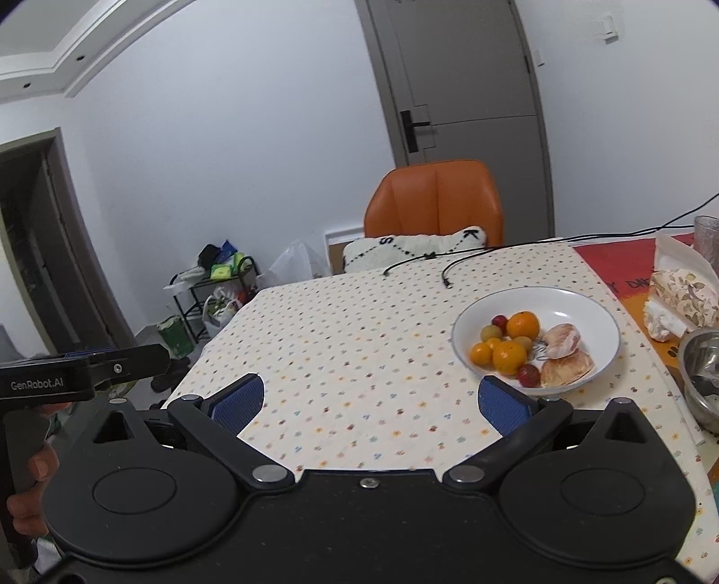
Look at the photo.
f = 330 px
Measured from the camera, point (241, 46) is 147 cm away.
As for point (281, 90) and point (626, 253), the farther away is point (281, 90).
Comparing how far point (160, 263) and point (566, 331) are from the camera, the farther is point (160, 263).
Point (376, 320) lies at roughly 54 cm from the camera.
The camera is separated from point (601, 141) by 99 cm.
